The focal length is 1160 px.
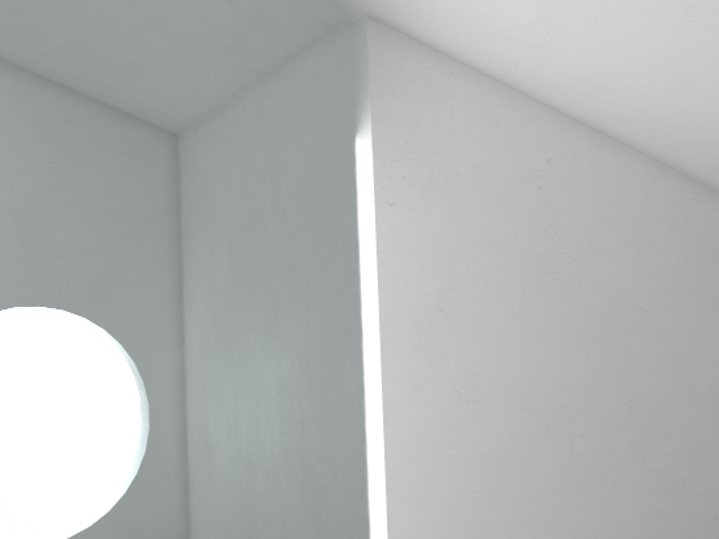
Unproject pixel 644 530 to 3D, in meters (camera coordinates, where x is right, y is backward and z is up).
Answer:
(1.05, -4.29, -0.96)

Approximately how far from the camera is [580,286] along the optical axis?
422 centimetres

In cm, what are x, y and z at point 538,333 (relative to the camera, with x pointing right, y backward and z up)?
(64, -416, -23)

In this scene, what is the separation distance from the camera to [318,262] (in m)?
4.56

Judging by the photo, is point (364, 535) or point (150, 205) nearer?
point (364, 535)

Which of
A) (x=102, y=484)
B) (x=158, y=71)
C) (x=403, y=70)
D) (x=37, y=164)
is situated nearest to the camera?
(x=403, y=70)

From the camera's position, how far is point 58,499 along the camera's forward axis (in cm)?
972

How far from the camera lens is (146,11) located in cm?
485

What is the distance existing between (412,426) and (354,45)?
134 centimetres

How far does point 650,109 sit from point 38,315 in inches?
310

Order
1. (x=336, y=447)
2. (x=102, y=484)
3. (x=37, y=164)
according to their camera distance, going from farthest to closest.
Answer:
(x=102, y=484) → (x=37, y=164) → (x=336, y=447)

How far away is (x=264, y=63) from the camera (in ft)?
16.3

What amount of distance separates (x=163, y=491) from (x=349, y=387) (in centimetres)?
314

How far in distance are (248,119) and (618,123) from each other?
78.9 inches

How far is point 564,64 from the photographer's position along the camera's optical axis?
12.4 feet

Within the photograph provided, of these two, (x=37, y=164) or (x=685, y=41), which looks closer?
(x=685, y=41)

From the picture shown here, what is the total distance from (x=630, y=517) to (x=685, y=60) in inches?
69.2

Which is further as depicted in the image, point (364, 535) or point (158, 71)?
point (158, 71)

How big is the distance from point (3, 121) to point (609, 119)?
3977mm

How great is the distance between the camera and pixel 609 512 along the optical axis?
424 centimetres

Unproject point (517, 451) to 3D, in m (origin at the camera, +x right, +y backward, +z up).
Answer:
(0.56, -4.12, -0.64)

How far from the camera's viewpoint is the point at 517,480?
4116mm

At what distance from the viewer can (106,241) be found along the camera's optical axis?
6.96m
